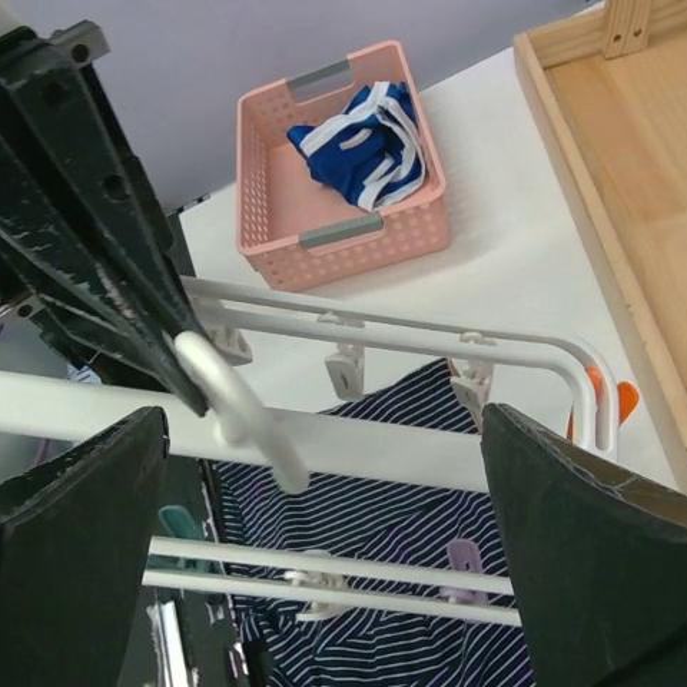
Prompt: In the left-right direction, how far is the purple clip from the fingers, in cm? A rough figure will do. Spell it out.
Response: Ten centimetres to the right

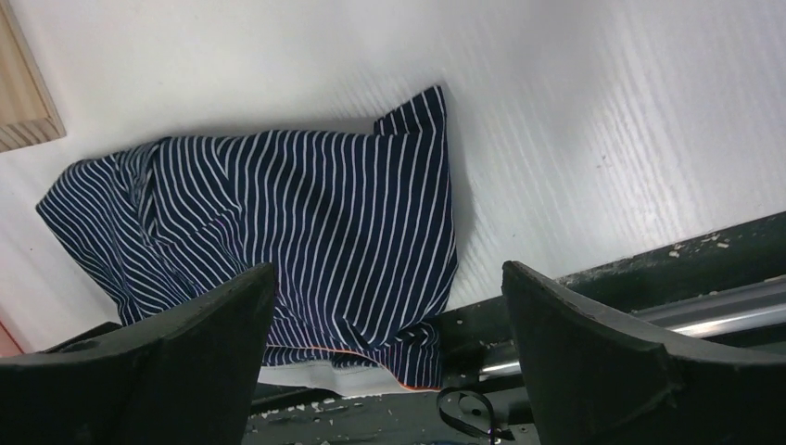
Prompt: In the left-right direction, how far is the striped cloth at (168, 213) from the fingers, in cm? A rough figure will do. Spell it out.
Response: Fourteen centimetres to the left

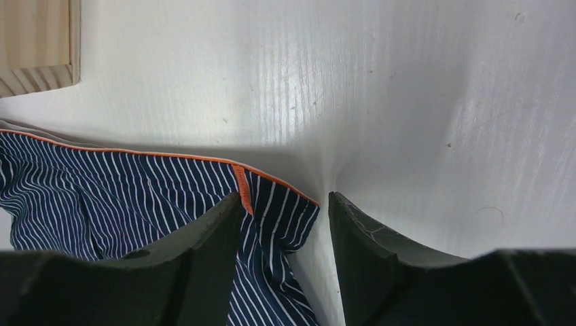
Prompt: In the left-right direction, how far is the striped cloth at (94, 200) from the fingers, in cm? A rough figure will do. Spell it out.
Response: Fifteen centimetres to the left

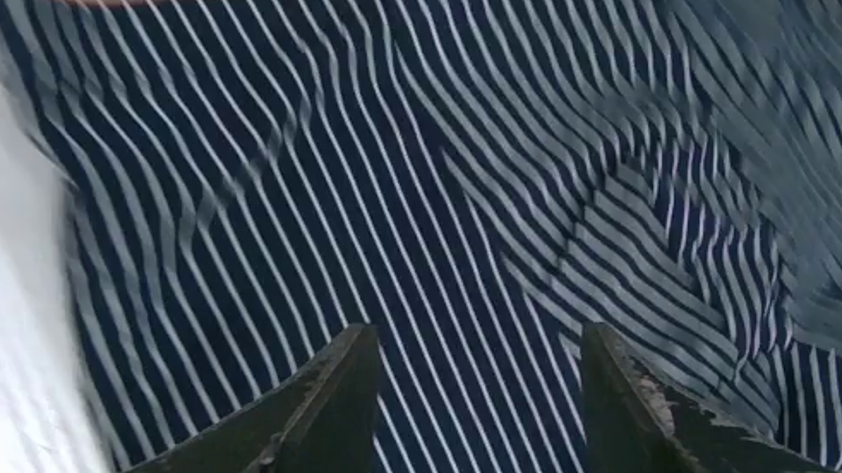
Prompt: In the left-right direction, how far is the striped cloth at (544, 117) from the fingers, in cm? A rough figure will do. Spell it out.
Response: Two centimetres to the right

